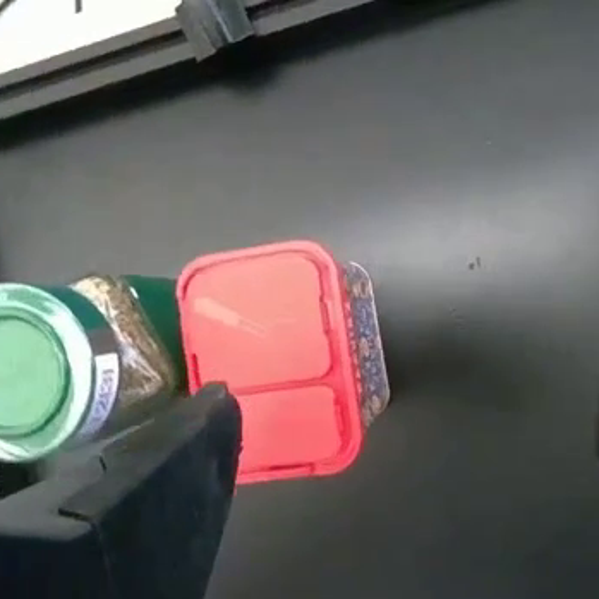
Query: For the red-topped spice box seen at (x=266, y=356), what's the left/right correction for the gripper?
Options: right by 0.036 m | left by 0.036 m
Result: left by 0.036 m
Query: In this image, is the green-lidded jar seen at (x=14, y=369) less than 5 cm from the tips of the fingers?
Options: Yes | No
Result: No
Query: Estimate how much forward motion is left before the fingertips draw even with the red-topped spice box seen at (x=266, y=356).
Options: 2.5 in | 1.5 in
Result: 1.5 in
